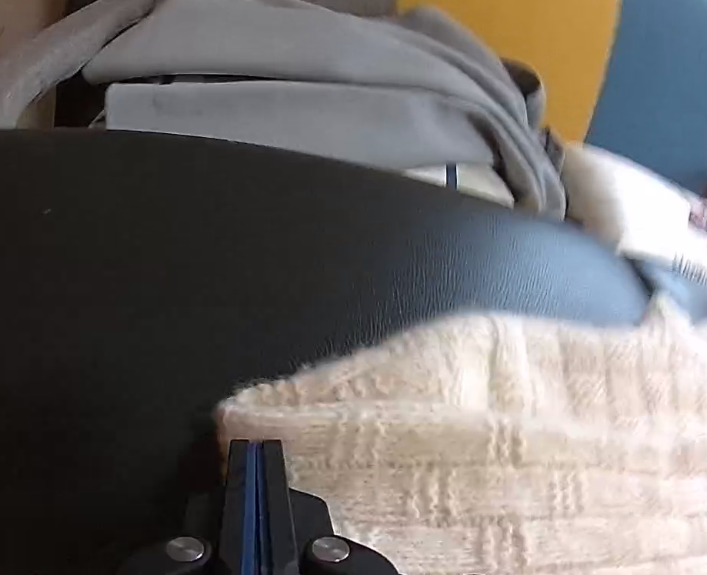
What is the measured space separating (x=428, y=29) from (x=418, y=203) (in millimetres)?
464

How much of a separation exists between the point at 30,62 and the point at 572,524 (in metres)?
0.550

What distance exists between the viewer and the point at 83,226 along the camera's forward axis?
0.629 ft

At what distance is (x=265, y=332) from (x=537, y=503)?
0.117 m

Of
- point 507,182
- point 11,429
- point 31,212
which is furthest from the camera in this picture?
point 507,182

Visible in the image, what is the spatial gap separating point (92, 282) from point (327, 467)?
0.121 meters

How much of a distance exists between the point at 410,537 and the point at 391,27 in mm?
611

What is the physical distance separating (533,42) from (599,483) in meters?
0.731

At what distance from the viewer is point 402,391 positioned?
0.148 metres

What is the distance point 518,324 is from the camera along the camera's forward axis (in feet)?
0.611

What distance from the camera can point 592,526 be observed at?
13.3cm

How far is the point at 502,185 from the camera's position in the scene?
21.38 inches

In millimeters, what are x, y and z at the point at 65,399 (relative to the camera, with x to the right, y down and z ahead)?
(-96, 37, 134)

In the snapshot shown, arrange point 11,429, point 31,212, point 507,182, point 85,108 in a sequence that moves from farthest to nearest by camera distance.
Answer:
point 507,182, point 85,108, point 31,212, point 11,429

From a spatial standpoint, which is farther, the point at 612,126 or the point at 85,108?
the point at 612,126

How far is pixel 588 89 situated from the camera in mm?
706

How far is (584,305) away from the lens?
0.245 meters

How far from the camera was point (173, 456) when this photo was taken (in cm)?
13.3

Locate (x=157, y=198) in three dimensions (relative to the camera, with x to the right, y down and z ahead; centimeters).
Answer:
(-9.5, -4.5, 21.7)

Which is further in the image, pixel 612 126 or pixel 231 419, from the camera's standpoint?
pixel 612 126

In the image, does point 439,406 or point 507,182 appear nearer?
point 439,406

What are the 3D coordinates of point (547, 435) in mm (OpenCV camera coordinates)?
(71, 49, 151)

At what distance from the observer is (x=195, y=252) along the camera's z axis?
19.8cm
